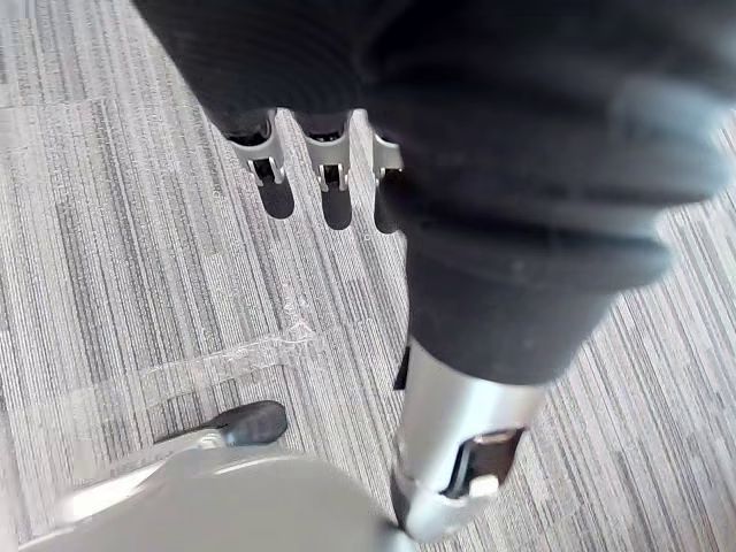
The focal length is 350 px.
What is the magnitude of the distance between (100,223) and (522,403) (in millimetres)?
622

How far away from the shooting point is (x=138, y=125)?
1.786ft

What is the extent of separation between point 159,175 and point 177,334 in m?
0.248

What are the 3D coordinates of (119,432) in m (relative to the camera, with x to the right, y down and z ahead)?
(-0.345, 0.196, 0.465)

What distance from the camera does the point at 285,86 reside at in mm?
63

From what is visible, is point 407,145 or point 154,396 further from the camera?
point 154,396

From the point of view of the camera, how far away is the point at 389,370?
602 millimetres

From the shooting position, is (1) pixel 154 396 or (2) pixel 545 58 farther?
(1) pixel 154 396

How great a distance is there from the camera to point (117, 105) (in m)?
0.539

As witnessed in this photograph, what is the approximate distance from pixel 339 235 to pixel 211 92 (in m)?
0.560

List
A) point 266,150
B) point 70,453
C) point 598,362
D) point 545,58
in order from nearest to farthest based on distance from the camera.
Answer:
point 545,58
point 266,150
point 70,453
point 598,362

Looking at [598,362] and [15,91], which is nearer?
[15,91]

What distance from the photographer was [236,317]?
1.759ft

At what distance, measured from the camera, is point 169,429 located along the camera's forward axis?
1.583 feet

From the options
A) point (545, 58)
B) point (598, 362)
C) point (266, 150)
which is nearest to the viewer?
point (545, 58)

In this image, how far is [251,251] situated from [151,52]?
1.212 feet

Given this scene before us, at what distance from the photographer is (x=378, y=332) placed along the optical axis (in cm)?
61.0

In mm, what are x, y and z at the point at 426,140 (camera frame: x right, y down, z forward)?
(7, -21, 50)

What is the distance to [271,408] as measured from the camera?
52.5 centimetres

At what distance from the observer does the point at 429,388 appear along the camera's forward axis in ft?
0.220

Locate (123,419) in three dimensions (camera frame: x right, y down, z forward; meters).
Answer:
(-0.341, 0.179, 0.469)

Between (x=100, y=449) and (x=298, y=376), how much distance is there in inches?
10.45

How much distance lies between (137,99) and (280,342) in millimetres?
445
